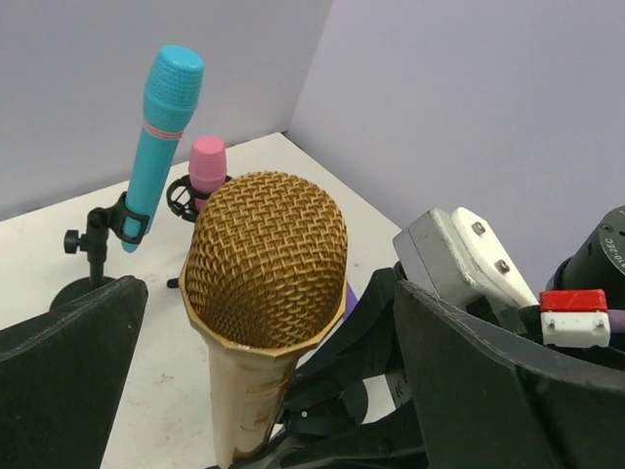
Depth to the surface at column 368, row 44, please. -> Roughly 87.1 cm from the viewpoint.
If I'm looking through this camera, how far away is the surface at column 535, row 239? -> Roughly 82.0 cm.
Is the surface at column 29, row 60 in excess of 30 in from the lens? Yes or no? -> no
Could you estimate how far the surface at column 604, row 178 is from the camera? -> Maybe 71.9 cm.
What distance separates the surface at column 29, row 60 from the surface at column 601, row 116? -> Around 82.5 cm, point to point.
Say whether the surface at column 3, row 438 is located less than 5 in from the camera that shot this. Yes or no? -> yes
